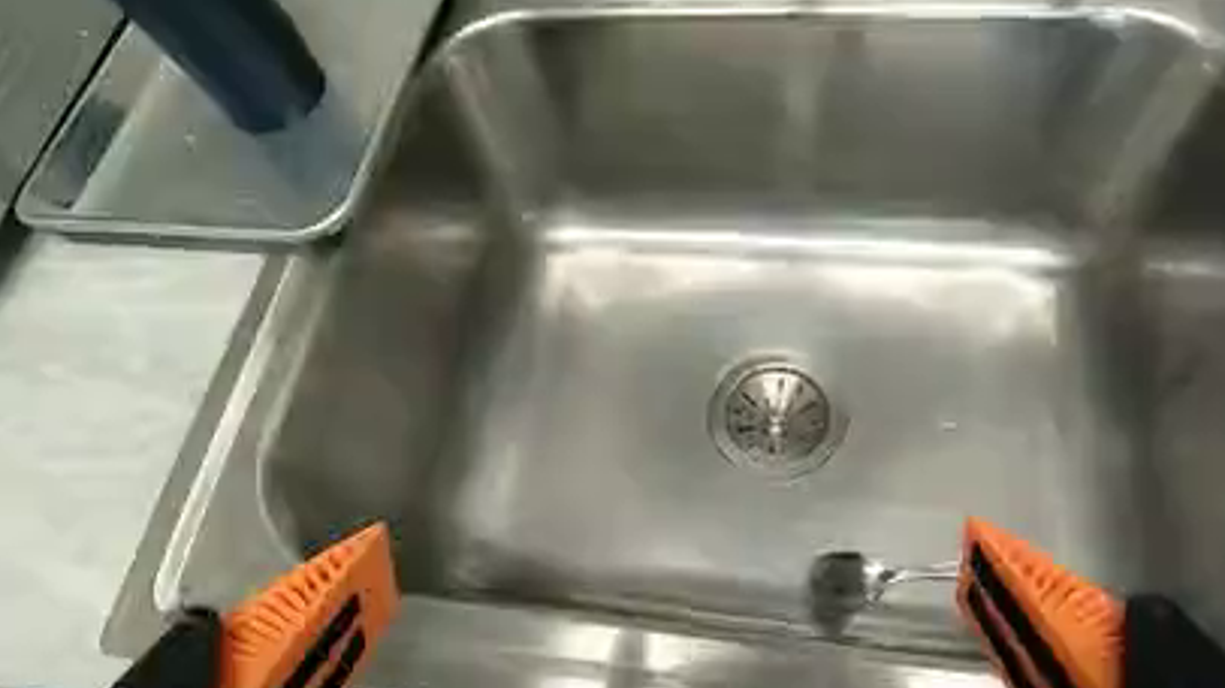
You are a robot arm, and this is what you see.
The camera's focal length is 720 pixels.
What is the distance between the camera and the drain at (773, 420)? 59.4cm.
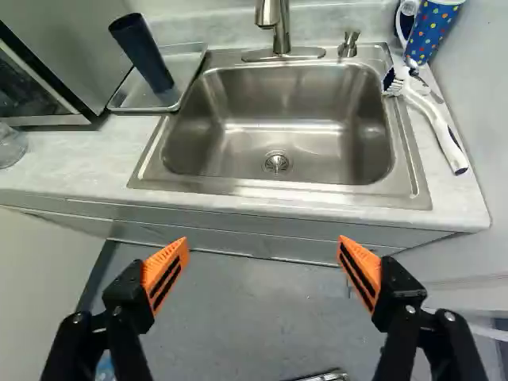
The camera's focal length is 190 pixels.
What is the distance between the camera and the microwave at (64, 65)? 42.1cm.
